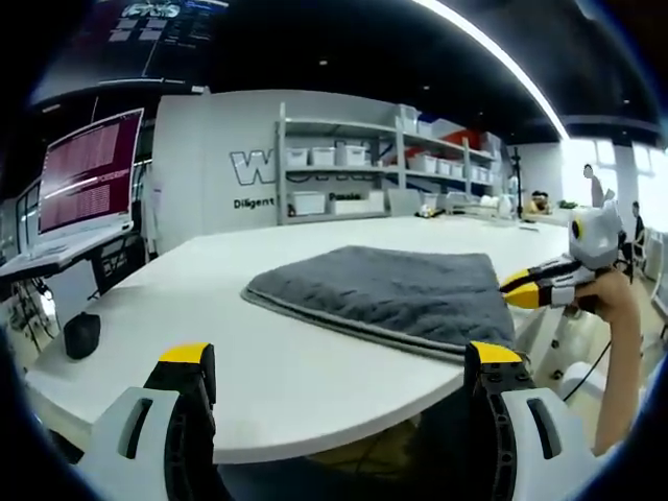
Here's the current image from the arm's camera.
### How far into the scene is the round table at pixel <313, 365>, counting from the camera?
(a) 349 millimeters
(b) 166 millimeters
b

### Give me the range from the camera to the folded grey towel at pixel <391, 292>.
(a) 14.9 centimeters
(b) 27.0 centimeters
b

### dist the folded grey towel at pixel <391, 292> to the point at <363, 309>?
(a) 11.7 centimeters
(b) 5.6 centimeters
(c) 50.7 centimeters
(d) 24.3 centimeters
b

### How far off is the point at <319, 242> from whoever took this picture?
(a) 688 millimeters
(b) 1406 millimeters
a

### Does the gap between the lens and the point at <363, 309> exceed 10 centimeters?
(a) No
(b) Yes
b

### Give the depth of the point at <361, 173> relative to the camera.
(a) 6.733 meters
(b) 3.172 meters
b

